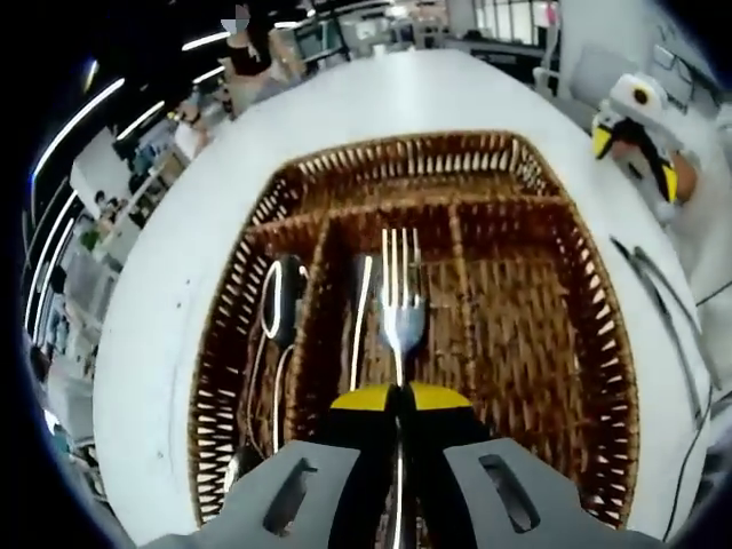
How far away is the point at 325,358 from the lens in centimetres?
13.2

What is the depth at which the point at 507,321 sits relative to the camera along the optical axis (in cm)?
13.8

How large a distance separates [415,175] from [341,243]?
112mm

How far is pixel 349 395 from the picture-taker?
3.83 inches

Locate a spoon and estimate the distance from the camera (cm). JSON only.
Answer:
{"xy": [276, 315], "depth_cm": 15.0}

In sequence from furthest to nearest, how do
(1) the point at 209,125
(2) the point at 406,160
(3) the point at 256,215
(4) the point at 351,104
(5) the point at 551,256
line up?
(1) the point at 209,125 → (4) the point at 351,104 → (2) the point at 406,160 → (3) the point at 256,215 → (5) the point at 551,256

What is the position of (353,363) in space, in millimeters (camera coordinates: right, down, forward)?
(-22, 50, 143)

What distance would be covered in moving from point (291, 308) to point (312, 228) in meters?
0.06

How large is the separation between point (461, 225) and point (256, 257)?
16.4 cm

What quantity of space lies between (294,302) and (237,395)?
89mm

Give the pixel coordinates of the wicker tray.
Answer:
(595, 343)

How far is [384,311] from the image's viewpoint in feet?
0.48

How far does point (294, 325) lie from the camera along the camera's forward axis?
15.1 cm

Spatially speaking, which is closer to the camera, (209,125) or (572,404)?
(572,404)

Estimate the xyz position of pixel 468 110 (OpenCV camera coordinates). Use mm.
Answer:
(130, -282, 311)

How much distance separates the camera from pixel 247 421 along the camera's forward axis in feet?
0.43

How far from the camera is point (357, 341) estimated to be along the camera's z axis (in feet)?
0.49

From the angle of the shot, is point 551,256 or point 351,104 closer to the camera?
point 551,256

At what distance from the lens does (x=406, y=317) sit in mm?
143
